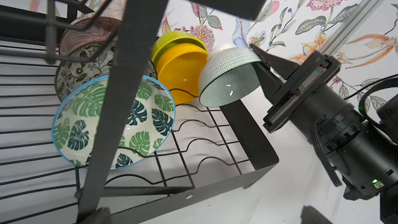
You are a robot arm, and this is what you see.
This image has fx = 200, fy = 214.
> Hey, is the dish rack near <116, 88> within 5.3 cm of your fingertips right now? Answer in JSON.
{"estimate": false}
